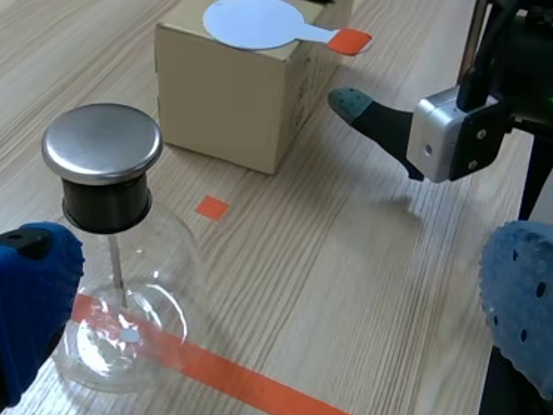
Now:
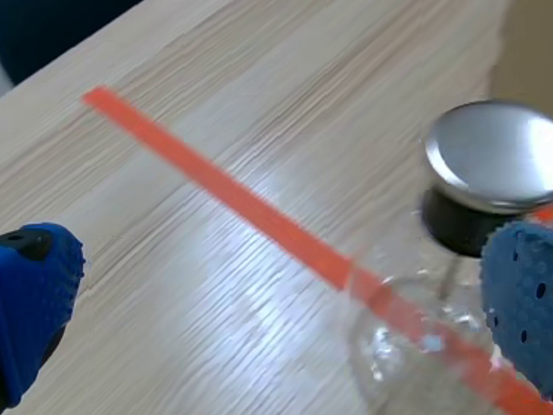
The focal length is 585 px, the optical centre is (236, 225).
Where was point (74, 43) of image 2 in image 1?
out of view
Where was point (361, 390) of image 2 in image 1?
[65, 390]
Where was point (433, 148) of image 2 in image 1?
[49, 143]
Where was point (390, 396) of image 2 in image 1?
[93, 388]
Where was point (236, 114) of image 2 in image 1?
out of view
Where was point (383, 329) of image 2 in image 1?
[85, 333]
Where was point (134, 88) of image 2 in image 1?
out of view
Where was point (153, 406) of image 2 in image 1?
out of view
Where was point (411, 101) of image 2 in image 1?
hidden
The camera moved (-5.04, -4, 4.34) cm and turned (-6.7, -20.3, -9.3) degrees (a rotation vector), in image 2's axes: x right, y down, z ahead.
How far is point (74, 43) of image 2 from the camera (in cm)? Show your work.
Same point in image 1: out of view, so can't triangulate
Estimated depth ≈ 53.0 cm
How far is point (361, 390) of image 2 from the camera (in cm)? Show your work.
Same point in image 1: (65, 390)
Lens distortion: small
With the camera's turn undone = (65, 390) rotated by (6.7, 20.3, 9.3) degrees = (260, 301)
Shift in x = 260 − 361 = -101 px
Pixels from centre = 260 − 236 = 24 px
Depth = (focal length × move right − pixels from centre × move ahead) ÷ shift = (585 × (-5.04) − 24 × 4.34) ÷ (-101) = (-2948.4 − 104.16) ÷ (-101) = -3052.56 ÷ (-101) = 30.2 cm
